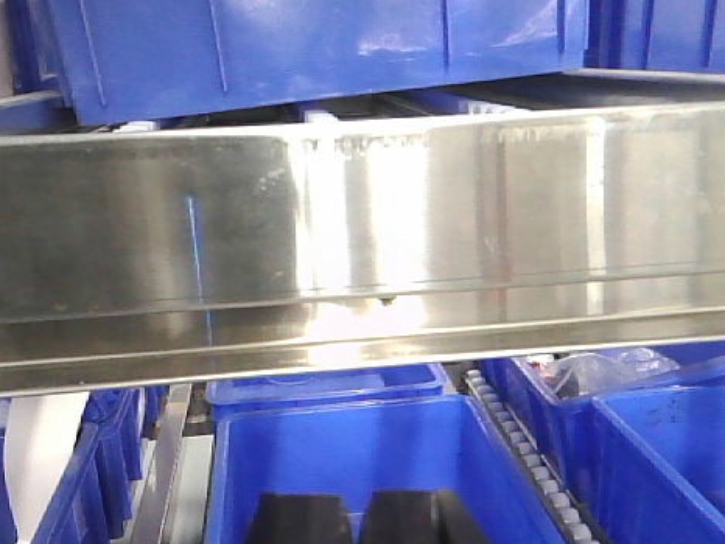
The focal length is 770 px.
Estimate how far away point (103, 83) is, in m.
0.62
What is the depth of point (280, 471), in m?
0.96
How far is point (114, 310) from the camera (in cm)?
29.7
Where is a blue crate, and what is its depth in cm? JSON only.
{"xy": [361, 470], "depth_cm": 97.2}
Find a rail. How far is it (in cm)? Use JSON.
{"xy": [349, 238], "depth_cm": 29.6}
